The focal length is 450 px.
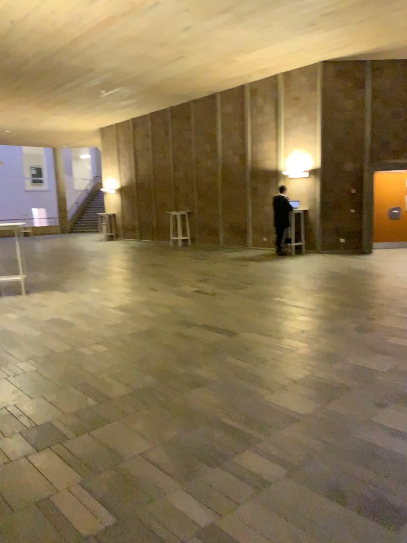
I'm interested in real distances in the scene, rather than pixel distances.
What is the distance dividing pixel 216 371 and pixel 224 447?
4.01ft

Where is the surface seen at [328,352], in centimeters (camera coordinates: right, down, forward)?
(118, 81, 423)

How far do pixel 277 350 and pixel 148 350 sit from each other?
127cm

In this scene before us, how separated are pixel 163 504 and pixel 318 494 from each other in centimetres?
75

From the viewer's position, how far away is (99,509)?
2.12 metres

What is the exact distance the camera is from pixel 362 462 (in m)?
2.46

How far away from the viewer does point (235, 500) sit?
7.03 feet

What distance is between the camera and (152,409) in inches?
124

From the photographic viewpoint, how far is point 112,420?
3035 mm

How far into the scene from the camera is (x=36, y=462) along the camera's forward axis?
2564 millimetres

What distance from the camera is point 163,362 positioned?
409cm

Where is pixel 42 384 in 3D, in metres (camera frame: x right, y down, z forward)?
(-1.31, 0.96, 3.68)

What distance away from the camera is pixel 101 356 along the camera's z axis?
14.2ft

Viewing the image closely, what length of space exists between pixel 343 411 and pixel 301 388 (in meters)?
0.44

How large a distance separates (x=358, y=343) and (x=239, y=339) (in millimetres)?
1181

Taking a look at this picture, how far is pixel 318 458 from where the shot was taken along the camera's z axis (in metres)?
2.50

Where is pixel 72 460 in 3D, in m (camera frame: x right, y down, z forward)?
(-0.74, 1.11, 2.57)
